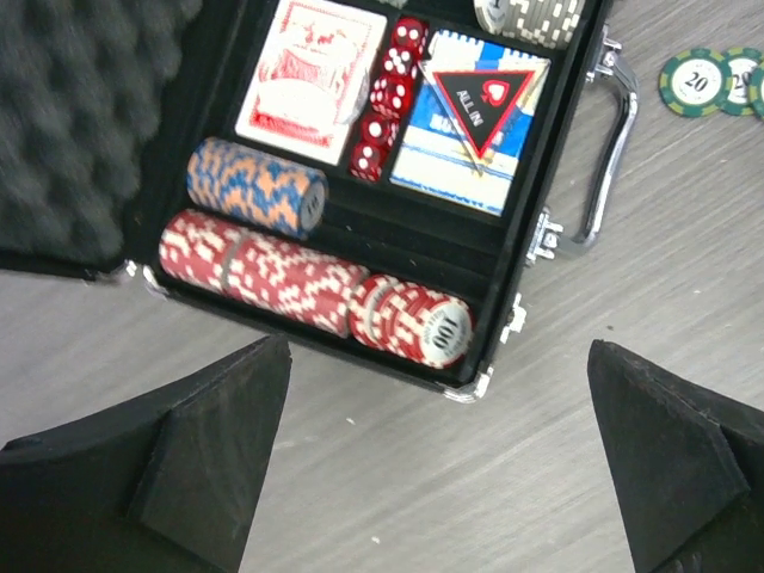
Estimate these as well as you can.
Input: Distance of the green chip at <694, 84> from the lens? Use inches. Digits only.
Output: 11.7
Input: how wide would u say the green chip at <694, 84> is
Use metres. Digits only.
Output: 0.039
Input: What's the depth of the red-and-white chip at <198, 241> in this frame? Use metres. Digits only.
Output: 0.278
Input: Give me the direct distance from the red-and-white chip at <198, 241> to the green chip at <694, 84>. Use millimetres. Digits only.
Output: 294
